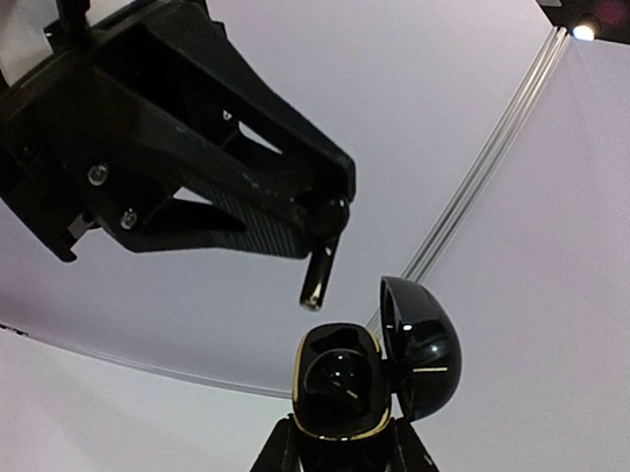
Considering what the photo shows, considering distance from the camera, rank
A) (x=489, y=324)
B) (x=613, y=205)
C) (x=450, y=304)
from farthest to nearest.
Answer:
1. (x=450, y=304)
2. (x=489, y=324)
3. (x=613, y=205)

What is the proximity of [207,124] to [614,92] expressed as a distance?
2.402 feet

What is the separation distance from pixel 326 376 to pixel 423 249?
2.370 ft

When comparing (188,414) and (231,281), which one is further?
(231,281)

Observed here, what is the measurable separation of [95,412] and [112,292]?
0.194 m

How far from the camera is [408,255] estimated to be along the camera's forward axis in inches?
30.50

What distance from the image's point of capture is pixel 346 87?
575 millimetres

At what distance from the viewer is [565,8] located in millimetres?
1927

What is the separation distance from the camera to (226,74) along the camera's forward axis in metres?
0.098

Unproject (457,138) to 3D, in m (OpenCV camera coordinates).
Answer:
(0.264, -0.181, 0.692)

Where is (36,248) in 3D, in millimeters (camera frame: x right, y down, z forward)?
(-422, 19, 501)

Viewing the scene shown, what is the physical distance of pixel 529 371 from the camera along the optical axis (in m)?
0.529

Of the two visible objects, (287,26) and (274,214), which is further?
(287,26)

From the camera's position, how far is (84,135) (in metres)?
0.083

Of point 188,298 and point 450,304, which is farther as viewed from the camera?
point 450,304

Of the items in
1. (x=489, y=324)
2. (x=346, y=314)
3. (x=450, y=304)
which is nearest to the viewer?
(x=489, y=324)

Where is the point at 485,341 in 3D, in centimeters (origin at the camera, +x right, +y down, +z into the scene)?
(28.7, 18.0, 61.5)

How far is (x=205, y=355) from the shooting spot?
700mm

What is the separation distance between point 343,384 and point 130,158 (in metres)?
0.071

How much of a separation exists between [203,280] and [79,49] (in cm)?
56.5

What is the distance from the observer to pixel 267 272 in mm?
672

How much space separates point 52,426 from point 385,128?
0.662 m

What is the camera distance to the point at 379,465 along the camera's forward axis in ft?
0.248
